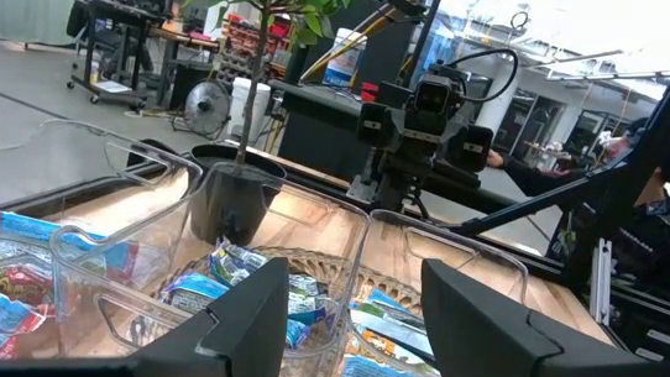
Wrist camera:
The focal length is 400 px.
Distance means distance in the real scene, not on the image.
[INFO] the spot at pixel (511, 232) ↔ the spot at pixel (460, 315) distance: 29.1 inches
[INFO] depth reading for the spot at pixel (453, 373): 3.3 inches
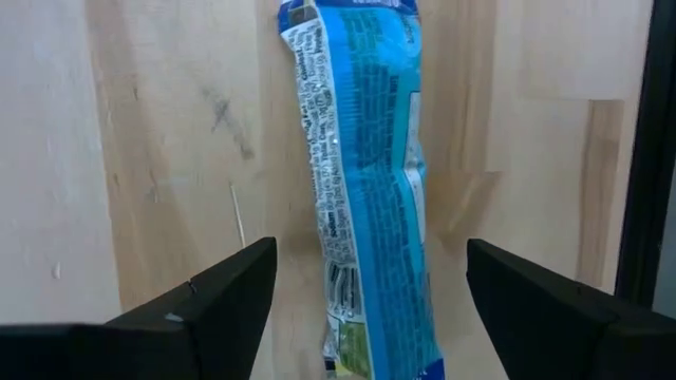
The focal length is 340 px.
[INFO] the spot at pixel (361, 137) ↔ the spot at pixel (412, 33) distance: 1.2 inches
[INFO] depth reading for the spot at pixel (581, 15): 4.2 inches
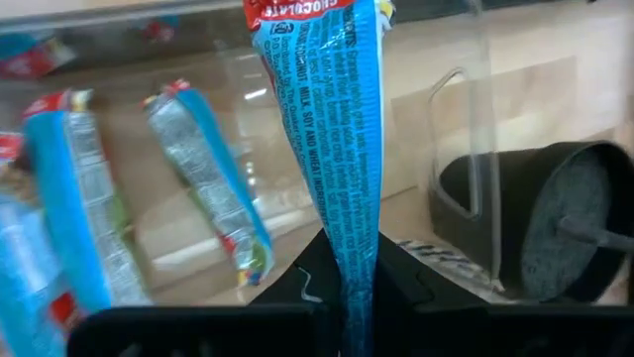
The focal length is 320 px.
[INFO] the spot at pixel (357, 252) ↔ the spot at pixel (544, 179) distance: 7.1 inches
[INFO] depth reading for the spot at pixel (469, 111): 10.9 inches
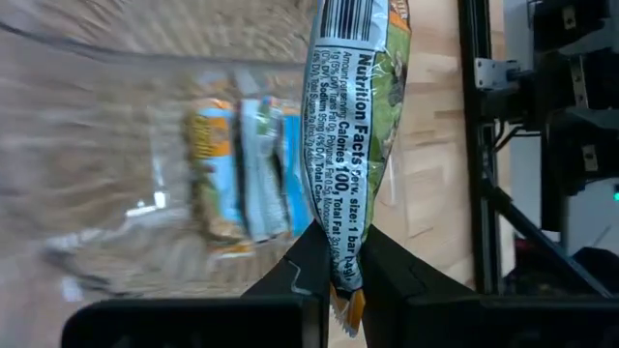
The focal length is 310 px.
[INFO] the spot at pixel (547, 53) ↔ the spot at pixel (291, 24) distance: 10.8 inches
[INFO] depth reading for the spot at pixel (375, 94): 3.3 inches
